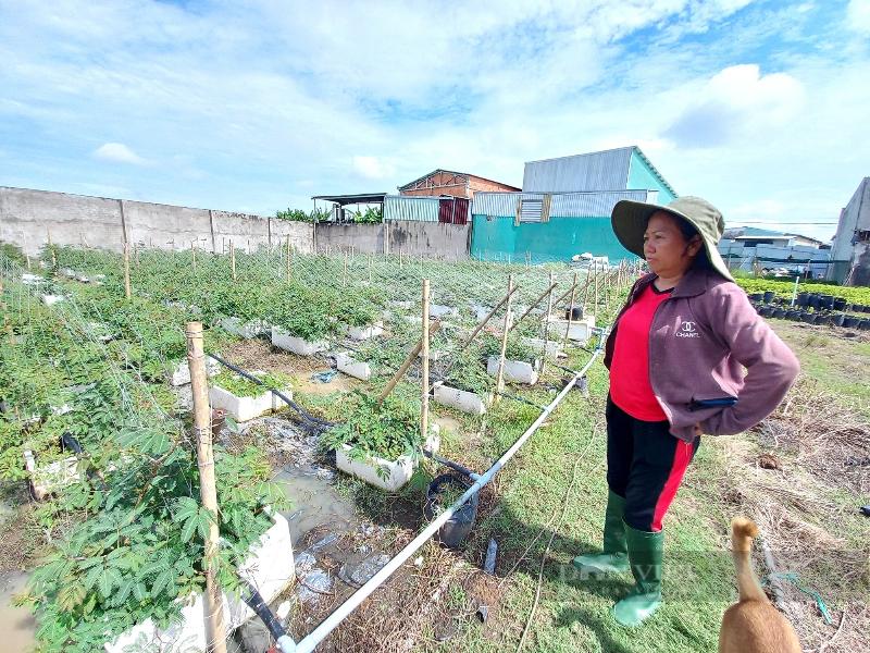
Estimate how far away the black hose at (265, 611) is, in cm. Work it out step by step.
Edge pixels: (243, 583), (283, 636)
Actual span ≈ 29.6 cm
Span in pixels = √((283 - 243)² + (636 - 583)²) = 66 px
Focal length ≈ 380 px
Distance from the camera = focal length × actual span / span in pixels = 380 × 29.6 / 66 = 170.4 cm
